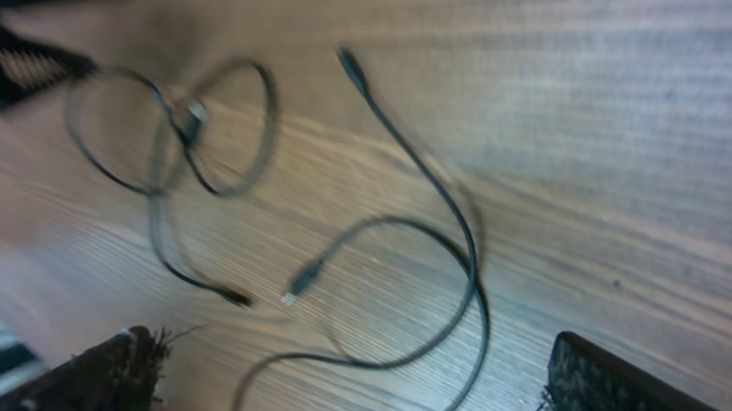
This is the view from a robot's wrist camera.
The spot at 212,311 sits three hundred eighty millimetres from the camera.
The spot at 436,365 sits two hundred seventy-nine millimetres from the camera.
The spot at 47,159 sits four hundred eighty-eight millimetres from the camera.
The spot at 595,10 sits two hundred ten millimetres from the camera.
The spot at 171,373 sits four hundred twenty-three millimetres from the camera.
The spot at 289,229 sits three hundred twenty-three millimetres from the camera.
